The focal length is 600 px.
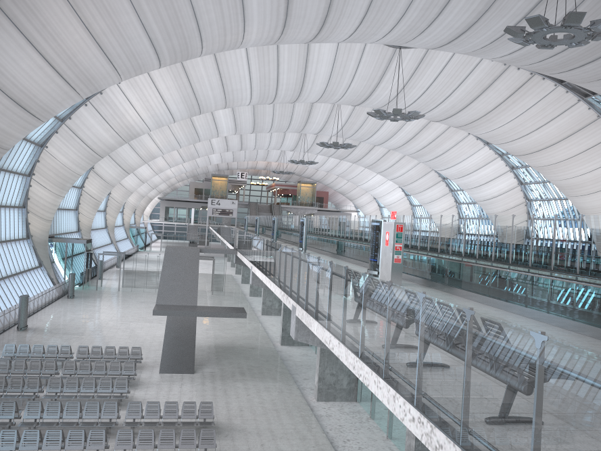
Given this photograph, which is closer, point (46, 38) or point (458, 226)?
point (458, 226)

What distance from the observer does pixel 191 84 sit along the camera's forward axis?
42610 mm

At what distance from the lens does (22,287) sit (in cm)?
3876

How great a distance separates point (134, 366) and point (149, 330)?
36.1 ft

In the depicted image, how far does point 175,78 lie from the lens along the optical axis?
4154 cm

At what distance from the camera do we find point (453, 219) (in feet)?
64.8

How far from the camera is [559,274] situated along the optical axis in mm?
13324

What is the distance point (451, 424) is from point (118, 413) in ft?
52.0

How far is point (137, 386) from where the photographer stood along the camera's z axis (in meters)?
23.0

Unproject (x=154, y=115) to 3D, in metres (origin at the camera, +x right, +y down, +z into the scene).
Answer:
(-10.75, -8.12, 44.44)

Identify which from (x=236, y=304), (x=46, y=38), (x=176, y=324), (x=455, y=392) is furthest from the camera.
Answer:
(x=236, y=304)

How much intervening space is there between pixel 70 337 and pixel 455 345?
29.6 m

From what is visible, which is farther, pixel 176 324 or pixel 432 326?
pixel 176 324

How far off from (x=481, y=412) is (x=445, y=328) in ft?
2.76

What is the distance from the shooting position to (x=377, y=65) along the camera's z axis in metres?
43.6

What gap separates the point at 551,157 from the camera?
167ft

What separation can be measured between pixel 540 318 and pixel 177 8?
2006cm

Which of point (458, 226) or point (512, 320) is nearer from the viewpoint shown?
point (512, 320)

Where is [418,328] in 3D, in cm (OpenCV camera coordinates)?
(109, 96, 555)

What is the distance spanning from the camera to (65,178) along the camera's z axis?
146 ft

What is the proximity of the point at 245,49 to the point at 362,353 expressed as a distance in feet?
119

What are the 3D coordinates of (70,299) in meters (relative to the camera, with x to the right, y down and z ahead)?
(-16.65, 5.34, 43.89)

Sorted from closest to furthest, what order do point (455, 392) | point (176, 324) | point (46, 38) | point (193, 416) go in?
1. point (455, 392)
2. point (193, 416)
3. point (46, 38)
4. point (176, 324)
